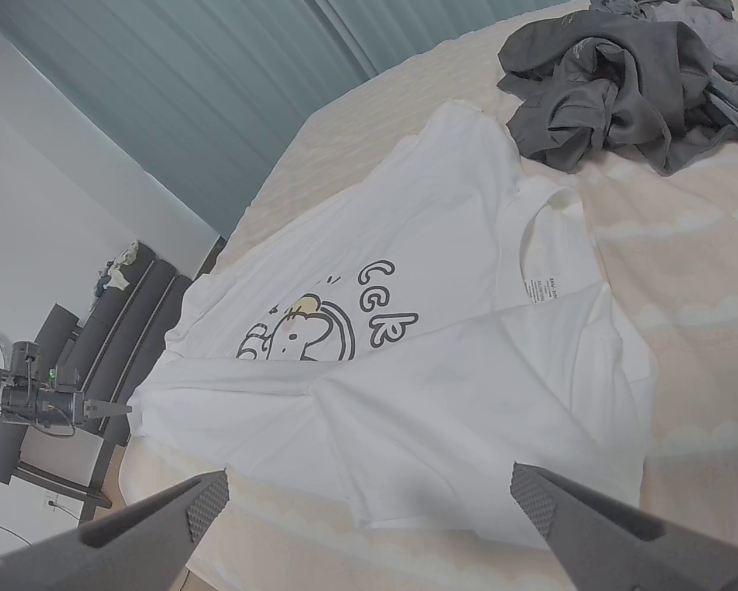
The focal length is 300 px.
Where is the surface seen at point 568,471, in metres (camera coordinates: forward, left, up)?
(0.120, -0.101, -0.086)

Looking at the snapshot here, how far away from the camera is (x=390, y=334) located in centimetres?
25.7

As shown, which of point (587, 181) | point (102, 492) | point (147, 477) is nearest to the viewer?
point (587, 181)

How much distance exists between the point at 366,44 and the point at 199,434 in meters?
1.56

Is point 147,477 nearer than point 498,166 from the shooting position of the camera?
No

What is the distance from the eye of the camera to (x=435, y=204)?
1.057 ft

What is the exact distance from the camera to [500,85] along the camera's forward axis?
43.8 centimetres

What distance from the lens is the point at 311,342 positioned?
0.31 m

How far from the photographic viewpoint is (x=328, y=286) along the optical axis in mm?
341

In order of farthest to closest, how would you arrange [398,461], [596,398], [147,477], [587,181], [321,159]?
[321,159] → [147,477] → [587,181] → [398,461] → [596,398]

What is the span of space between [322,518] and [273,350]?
195 millimetres

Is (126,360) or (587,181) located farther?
(126,360)

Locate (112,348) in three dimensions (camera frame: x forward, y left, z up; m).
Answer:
(1.396, 1.483, -0.277)

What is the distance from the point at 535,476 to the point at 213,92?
6.539 ft

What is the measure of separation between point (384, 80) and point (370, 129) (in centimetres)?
46.8

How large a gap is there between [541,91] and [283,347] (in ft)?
1.51

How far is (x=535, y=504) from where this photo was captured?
72 millimetres

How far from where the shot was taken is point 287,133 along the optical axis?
1608 mm

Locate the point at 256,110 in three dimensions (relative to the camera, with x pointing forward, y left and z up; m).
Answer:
(1.494, 0.616, 1.033)

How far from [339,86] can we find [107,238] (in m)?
1.72

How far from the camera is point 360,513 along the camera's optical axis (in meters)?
0.16

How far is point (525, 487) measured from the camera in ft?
0.26
